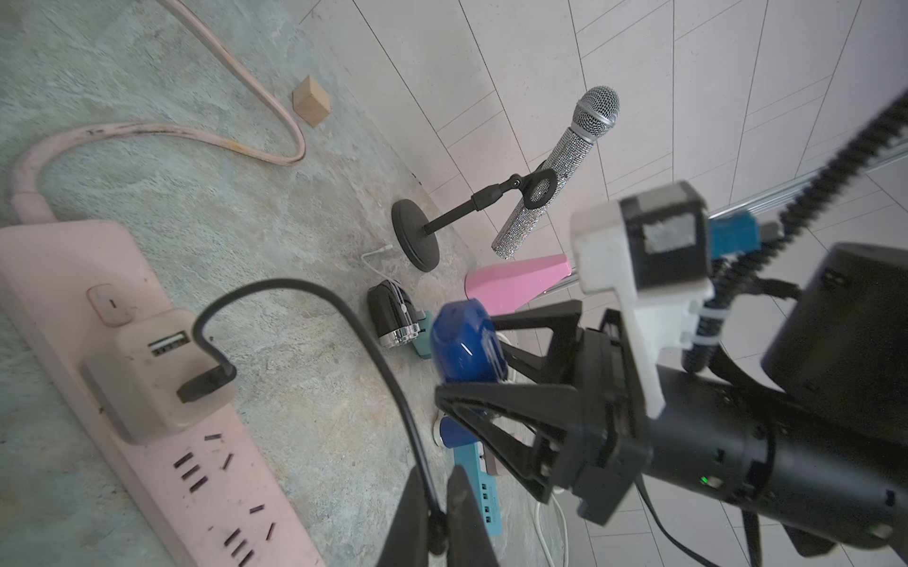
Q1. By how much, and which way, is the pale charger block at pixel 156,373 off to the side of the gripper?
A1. Left: 122mm.

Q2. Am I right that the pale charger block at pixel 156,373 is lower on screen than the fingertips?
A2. No.

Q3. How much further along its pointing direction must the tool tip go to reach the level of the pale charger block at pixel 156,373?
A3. Approx. 46mm.

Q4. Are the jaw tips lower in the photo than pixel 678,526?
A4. No.

